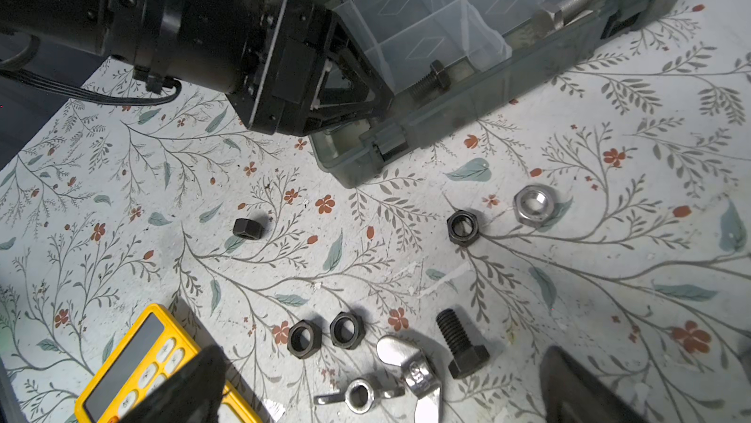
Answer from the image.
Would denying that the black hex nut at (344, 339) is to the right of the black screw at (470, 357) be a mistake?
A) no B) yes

A

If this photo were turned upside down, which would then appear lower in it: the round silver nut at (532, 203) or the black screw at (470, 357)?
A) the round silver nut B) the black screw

A

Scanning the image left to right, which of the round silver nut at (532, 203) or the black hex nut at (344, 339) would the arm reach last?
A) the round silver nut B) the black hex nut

A

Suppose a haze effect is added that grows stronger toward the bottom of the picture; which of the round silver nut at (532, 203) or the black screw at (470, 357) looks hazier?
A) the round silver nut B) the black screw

B

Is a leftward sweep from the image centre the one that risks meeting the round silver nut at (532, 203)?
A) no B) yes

A

